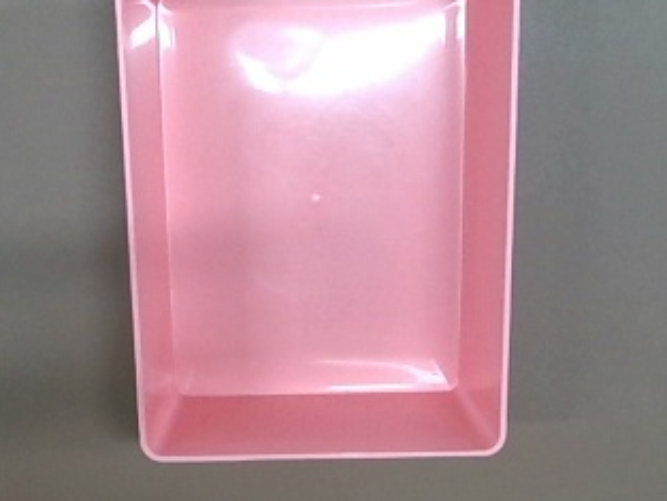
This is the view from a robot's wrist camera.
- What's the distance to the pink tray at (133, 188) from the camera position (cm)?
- 52.0 centimeters
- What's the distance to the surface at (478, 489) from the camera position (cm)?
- 66.1 centimeters
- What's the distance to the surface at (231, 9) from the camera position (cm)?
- 58.6 centimeters
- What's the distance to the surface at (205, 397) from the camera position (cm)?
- 63.1 centimeters
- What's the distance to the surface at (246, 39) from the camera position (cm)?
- 59.0 centimeters
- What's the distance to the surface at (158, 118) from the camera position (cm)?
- 58.7 centimeters
